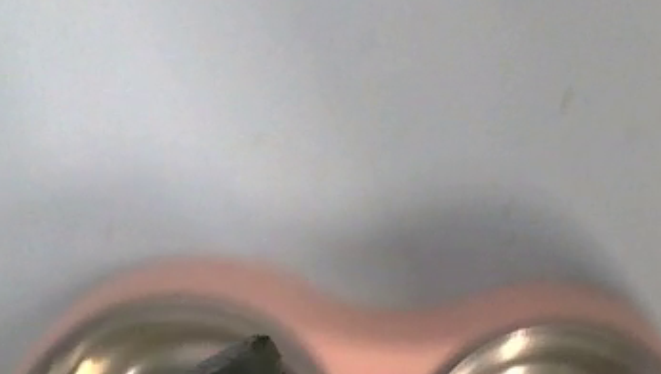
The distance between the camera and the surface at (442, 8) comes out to 15.4 inches.
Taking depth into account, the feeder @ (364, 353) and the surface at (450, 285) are 2.7 inches apart.
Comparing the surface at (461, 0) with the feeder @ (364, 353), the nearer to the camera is the feeder @ (364, 353).
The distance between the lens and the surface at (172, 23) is 15.7 inches.
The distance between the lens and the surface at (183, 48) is 15.7 inches.
